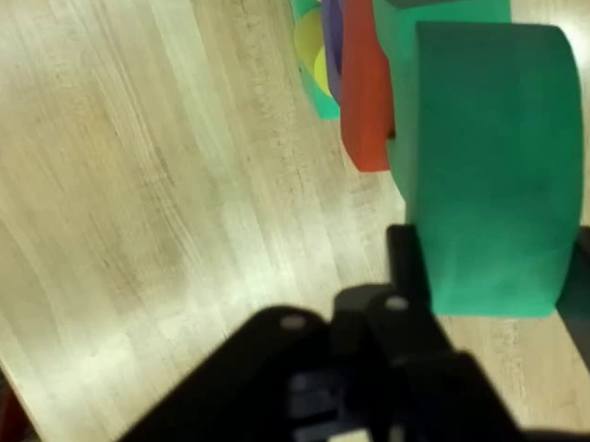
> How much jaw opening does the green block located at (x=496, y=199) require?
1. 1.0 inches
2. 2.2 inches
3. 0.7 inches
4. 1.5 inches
4. 1.5 inches
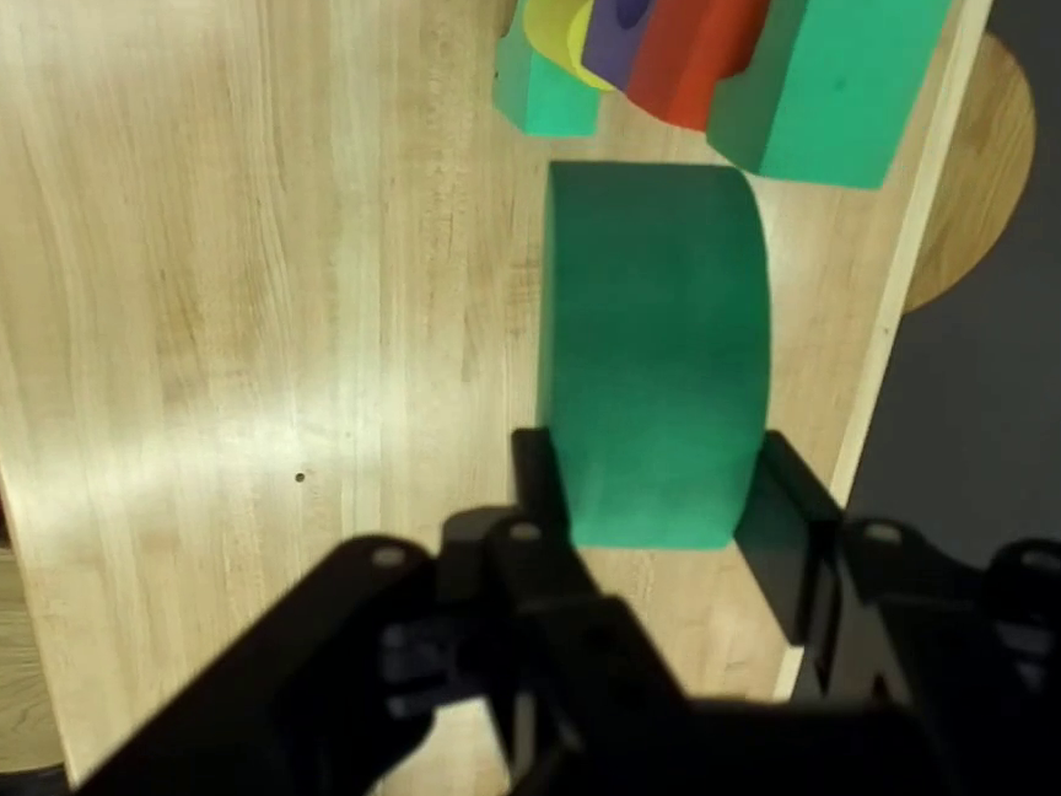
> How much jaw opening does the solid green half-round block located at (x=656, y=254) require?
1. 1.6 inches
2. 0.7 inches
1. 1.6 inches
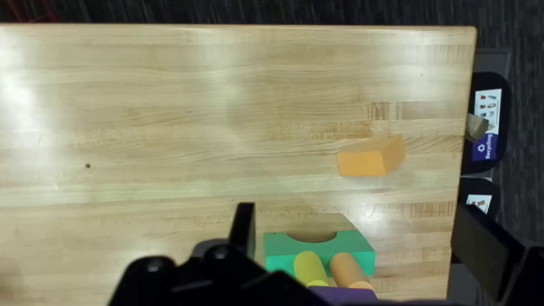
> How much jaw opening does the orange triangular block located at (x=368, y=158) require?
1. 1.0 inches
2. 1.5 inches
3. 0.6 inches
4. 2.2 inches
4. 2.2 inches
